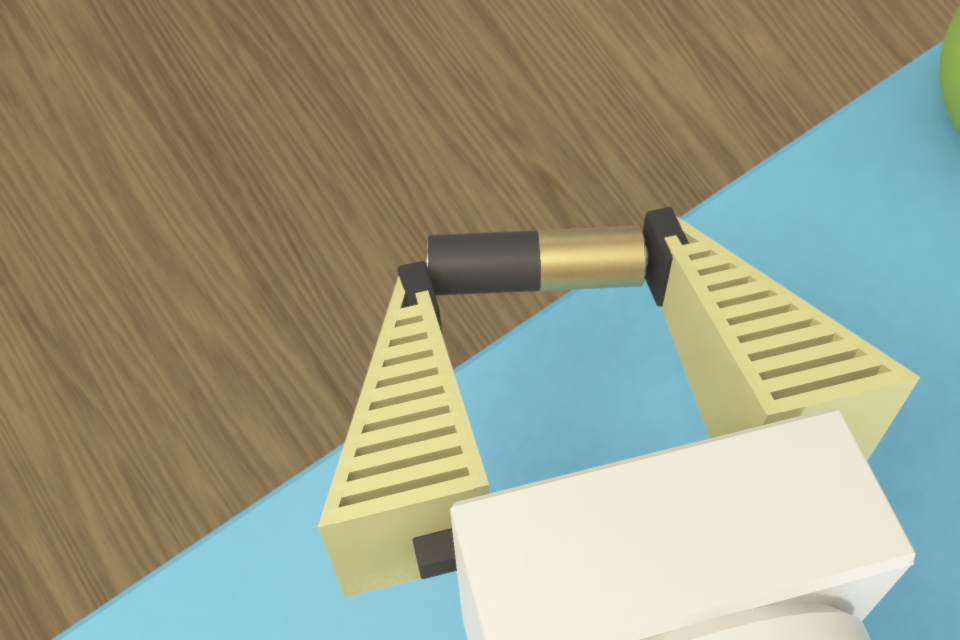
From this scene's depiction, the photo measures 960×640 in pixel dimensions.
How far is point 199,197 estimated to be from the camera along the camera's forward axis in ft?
4.164

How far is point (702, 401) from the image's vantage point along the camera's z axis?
23.1cm

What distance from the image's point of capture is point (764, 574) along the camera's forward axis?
16.7 cm

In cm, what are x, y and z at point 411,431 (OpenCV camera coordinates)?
(-1.3, 2.2, 19.8)

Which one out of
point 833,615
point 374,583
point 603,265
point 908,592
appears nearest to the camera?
point 833,615

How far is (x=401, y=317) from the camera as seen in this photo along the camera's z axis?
22.0 centimetres

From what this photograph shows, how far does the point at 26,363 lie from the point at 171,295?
7.39 inches

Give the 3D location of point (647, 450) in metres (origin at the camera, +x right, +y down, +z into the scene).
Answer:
(0.057, 0.045, 0.351)

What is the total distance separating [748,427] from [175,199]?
1.159 metres

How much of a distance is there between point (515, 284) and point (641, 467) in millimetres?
71

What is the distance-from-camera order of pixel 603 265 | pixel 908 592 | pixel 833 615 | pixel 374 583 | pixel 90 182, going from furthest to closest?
pixel 90 182, pixel 908 592, pixel 603 265, pixel 374 583, pixel 833 615

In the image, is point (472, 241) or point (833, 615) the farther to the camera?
point (472, 241)

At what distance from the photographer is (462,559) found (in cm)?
17.2

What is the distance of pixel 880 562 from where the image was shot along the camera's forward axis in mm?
167

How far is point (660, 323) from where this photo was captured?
36.1 cm

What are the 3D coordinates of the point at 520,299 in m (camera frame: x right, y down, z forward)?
(0.048, -0.025, 1.229)

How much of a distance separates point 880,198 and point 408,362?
0.231 meters

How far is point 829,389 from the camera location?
0.199 meters

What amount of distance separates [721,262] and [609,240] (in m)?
0.026

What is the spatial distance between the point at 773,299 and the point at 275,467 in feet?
3.391

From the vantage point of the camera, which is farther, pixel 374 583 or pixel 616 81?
pixel 616 81

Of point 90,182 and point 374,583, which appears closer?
point 374,583

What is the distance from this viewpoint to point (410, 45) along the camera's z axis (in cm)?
131.0
